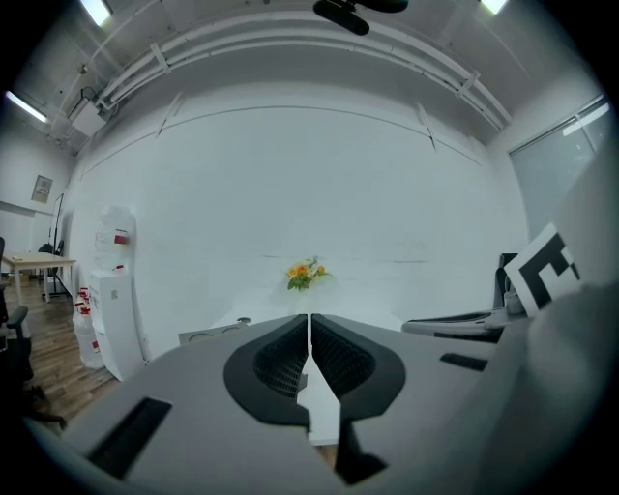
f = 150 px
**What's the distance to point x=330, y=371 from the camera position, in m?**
0.08

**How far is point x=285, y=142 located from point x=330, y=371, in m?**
1.04

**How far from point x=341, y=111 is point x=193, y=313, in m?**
1.69

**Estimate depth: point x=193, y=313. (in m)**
0.68

